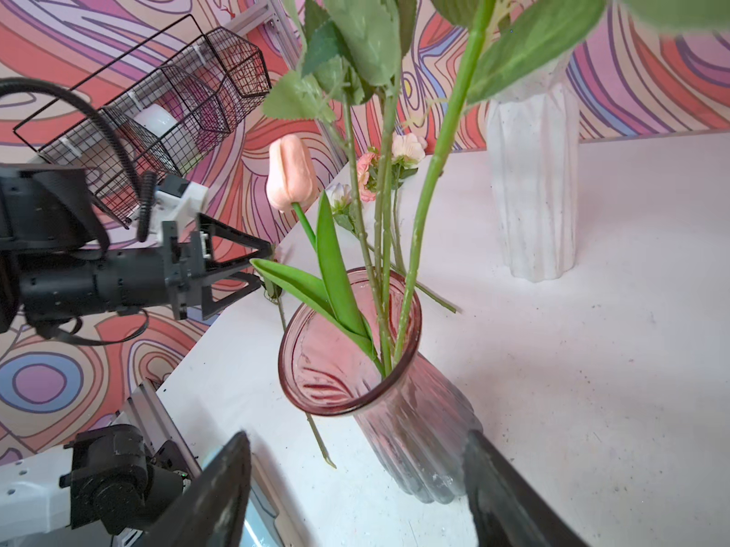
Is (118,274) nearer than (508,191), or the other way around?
(118,274)

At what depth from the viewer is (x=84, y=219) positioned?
0.795 feet

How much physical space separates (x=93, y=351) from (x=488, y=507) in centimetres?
73.7

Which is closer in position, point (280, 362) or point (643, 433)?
point (280, 362)

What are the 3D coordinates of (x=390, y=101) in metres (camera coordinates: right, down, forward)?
(0.011, -0.074, 0.142)

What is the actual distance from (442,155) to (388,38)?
0.159ft

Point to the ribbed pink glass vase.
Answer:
(409, 426)

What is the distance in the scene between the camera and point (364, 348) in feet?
0.74

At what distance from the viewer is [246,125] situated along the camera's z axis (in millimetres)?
705

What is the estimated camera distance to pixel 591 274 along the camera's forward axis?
0.38 m

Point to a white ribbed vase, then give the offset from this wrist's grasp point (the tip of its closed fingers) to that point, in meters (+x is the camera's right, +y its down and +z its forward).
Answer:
[534, 189], offset (0.170, -0.127, 0.213)

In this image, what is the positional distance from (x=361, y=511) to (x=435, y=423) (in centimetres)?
16.4

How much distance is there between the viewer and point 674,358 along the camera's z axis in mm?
295

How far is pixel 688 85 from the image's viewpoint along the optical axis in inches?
17.42

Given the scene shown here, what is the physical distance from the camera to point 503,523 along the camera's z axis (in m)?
0.07

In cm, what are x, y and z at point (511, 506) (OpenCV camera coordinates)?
(3.1, 4.7, 6.7)

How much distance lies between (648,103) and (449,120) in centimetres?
57.0

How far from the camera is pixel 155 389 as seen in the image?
623 millimetres
